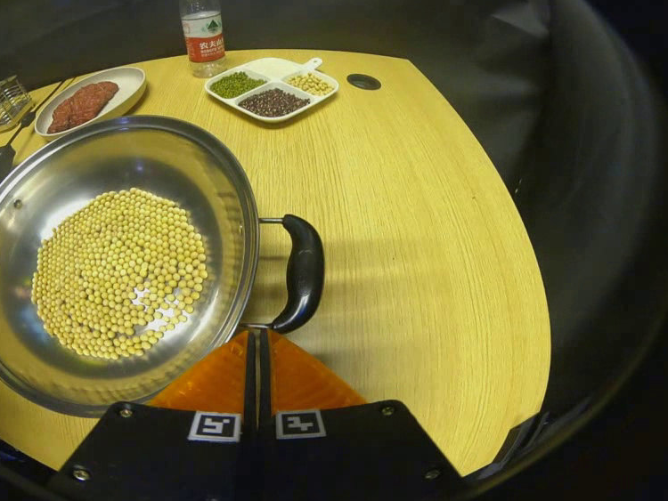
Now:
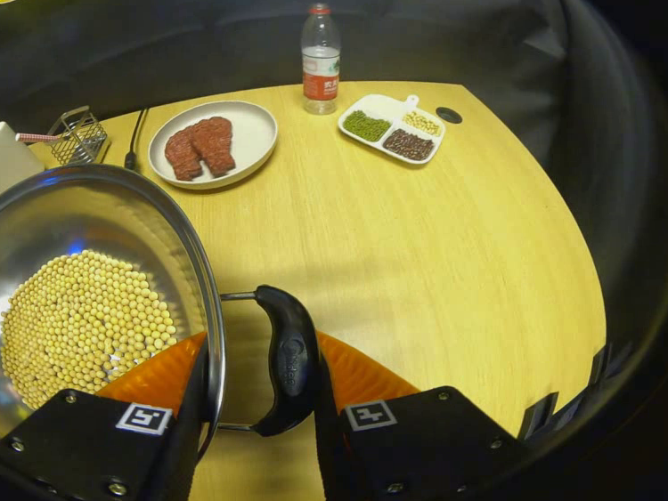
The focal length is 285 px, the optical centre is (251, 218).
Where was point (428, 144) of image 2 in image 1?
[302, 103]
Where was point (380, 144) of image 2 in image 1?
[236, 101]
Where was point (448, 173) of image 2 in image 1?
[316, 135]
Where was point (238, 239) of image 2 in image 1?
hidden
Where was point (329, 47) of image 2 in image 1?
[205, 9]
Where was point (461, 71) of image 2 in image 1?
[407, 44]
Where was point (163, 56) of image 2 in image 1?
[87, 30]
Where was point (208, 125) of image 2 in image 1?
[93, 88]
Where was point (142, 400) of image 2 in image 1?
on the gripper
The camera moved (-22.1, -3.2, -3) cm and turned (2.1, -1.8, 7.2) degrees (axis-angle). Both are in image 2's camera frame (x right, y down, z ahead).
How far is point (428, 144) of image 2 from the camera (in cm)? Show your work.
Match in image 1: (302, 103)
Lens distortion: too large to triangulate
Depth by eye ≈ 36.9 cm
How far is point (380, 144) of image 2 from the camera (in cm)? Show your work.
Match in image 1: (236, 101)
Lens distortion: too large to triangulate
Depth by eye ≈ 38.1 cm
